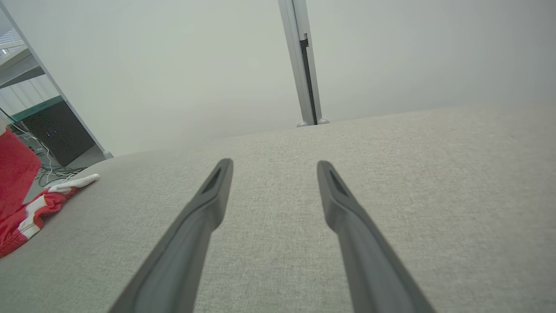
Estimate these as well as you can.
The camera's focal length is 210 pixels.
> Has the point at <262, 251> got more than 40 cm of space between it and the camera?
No
> Nearer to camera: the point at <477, 61>, or the point at <160, 50>?
The point at <477, 61> sits closer.
> Depth to the point at <134, 249>, please.
24.3 cm.
> In three-dimensional space, how far apart are the point at <262, 251> and the point at <134, 249>?
About 16.1 cm, straight-line.
> Range to the point at <64, 87>?
Approximately 83.8 cm.
> What's the range from the camera to the point at <213, 40>?
The point at <213, 40> sits about 62.4 cm away.
> how far between the point at <160, 50> and the point at <213, 40>
Roughly 19.6 cm in a straight line.
> What depth would a depth sensor at the camera report for the point at <69, 139>?
Maybe 177.5 cm.
